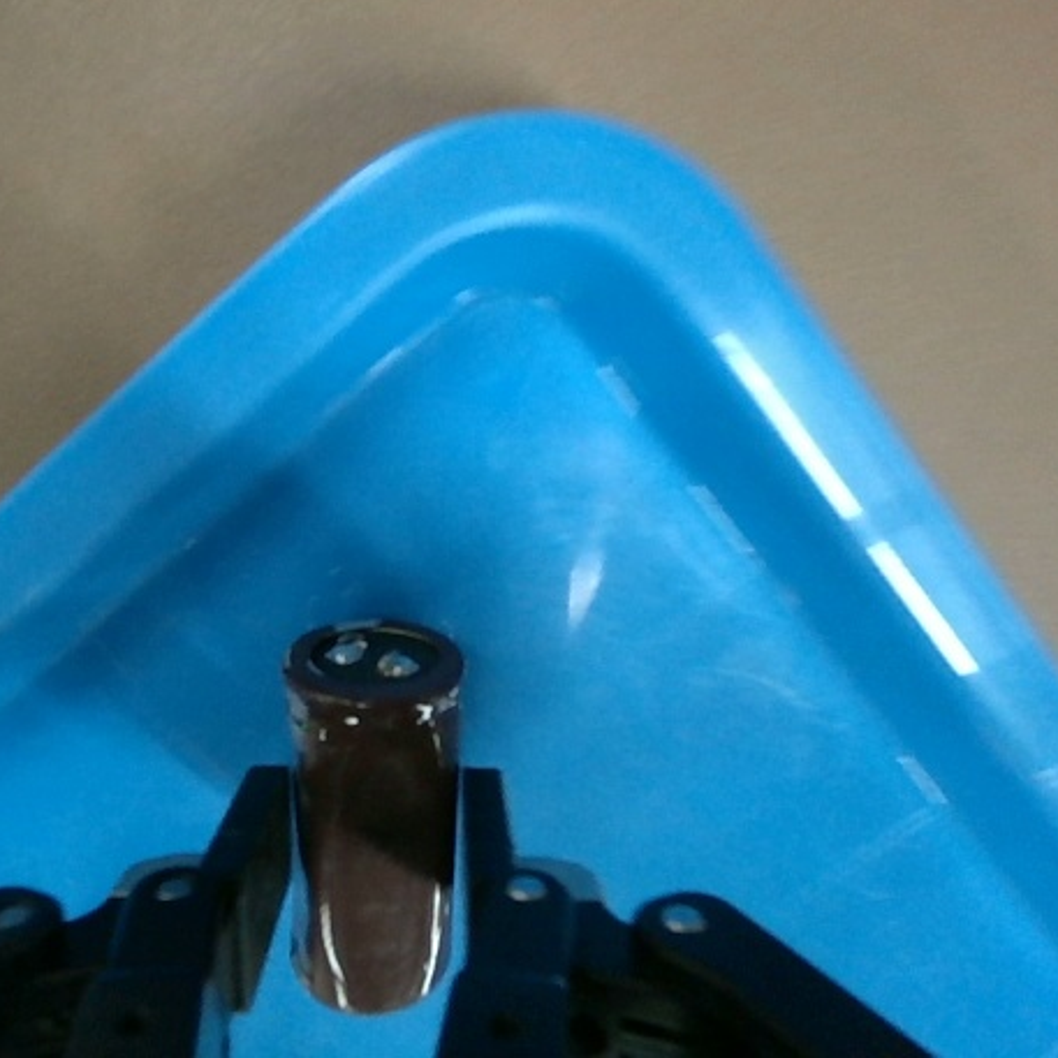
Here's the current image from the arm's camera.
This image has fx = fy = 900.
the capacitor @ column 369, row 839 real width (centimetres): 2.4
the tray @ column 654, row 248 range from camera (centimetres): 11.4
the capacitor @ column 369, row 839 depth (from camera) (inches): 5.3
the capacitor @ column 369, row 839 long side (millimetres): 63
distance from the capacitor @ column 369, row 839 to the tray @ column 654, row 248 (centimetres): 9.4
